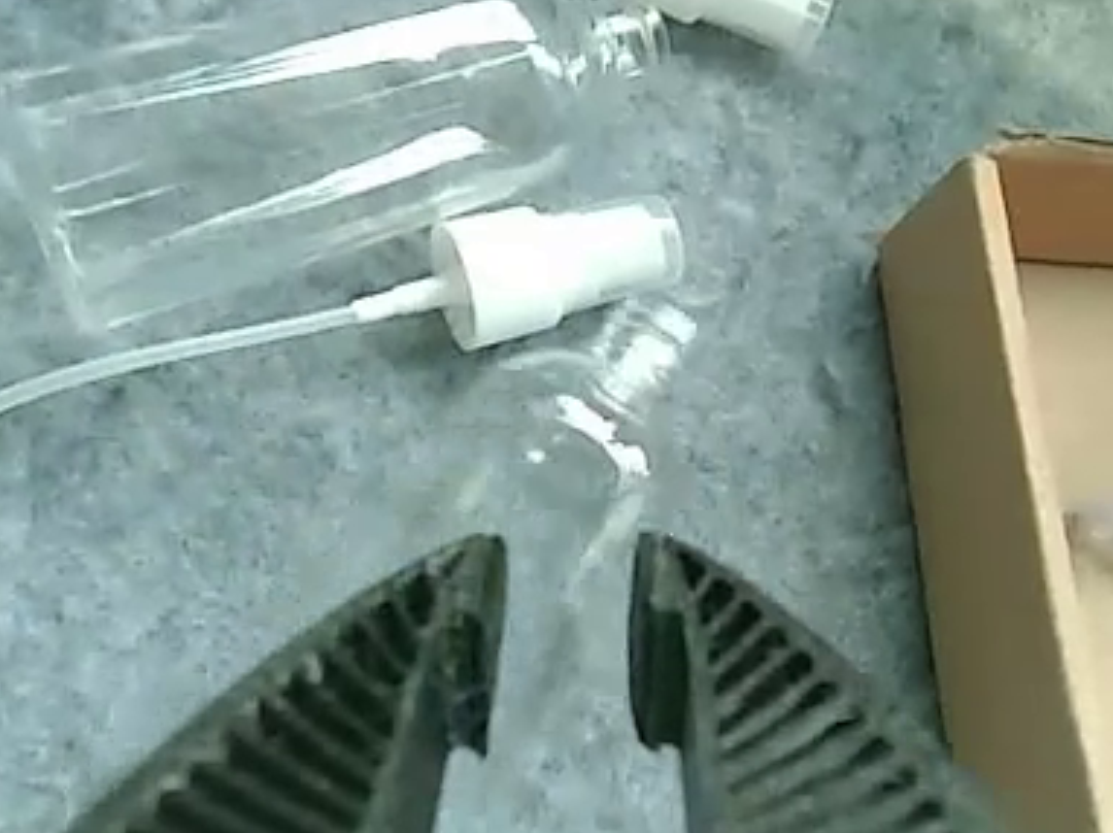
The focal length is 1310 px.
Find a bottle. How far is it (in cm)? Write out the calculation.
Position in the image: (193, 164)
Endpoints: (32, 219), (663, 29)
Apparent span = √((663 - 32)² + (219 - 29)²) = 659 px
Actual span ≈ 11.5 cm
Depth = focal length × actual span / apparent span = 1310 × 11.5 / 659 = 22.9 cm
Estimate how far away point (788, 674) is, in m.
0.108
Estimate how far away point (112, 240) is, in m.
0.223
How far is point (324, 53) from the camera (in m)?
0.242
